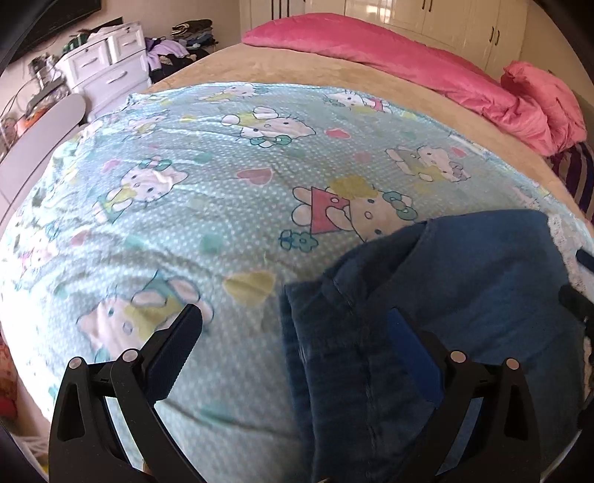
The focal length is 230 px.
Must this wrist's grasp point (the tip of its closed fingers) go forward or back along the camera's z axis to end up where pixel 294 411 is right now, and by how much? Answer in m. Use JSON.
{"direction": "back", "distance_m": 0.024}

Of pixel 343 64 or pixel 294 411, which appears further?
pixel 343 64

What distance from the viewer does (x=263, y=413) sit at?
0.345 ft

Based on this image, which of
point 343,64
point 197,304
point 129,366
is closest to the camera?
point 129,366

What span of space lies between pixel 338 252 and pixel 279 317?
0.212 ft

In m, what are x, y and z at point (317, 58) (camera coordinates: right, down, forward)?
(0.071, -0.592, 0.548)

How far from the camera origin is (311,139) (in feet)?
0.810

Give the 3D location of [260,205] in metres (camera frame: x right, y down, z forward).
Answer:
(-0.029, -0.032, 0.188)

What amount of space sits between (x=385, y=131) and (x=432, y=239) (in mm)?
197

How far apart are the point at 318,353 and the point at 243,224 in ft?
0.362

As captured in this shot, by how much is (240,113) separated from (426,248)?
289 millimetres

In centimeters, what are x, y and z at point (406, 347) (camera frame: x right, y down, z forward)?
(4.7, 4.3, 8.0)

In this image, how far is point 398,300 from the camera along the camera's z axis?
0.132 m

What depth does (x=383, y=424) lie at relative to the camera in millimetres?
93

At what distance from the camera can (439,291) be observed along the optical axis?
136 millimetres

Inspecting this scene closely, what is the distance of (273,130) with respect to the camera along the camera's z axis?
0.254 metres

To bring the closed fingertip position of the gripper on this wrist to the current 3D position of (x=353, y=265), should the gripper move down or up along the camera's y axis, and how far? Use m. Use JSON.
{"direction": "up", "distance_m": 0.021}

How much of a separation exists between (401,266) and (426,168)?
0.168 meters

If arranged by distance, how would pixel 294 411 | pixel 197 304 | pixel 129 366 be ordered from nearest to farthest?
1. pixel 129 366
2. pixel 294 411
3. pixel 197 304

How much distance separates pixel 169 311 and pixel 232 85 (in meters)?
0.417

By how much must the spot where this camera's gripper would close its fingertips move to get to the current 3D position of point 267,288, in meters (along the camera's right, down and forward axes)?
(-0.018, -0.005, 0.020)

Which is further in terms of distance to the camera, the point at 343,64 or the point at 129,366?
the point at 343,64

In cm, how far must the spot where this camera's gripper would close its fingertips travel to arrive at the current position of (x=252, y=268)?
4.4

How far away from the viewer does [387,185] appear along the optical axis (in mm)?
212

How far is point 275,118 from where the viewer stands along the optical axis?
272 mm

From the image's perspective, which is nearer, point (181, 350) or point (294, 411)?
point (181, 350)

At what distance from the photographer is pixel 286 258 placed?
16.3cm
